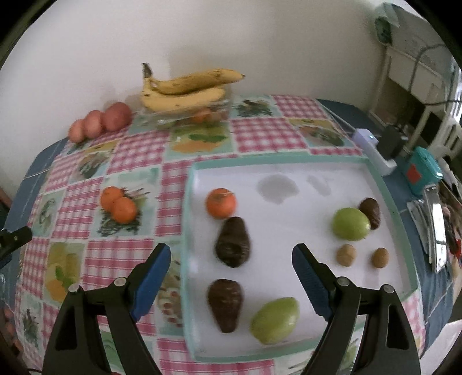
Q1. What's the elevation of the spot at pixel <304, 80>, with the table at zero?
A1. Approx. 0.038 m

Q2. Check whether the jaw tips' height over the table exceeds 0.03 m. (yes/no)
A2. Yes

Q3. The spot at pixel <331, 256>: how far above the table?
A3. Approx. 0.000 m

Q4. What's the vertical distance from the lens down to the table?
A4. Approx. 0.192 m

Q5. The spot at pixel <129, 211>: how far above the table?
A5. Approx. 0.020 m

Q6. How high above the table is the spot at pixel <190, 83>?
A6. Approx. 0.072 m

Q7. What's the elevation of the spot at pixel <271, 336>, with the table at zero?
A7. Approx. 0.034 m

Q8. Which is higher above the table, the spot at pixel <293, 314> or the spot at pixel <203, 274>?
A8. The spot at pixel <293, 314>

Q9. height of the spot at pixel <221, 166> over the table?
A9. Approx. 0.018 m

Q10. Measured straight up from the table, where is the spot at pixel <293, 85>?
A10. Approx. 0.019 m

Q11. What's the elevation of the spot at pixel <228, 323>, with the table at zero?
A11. Approx. 0.022 m

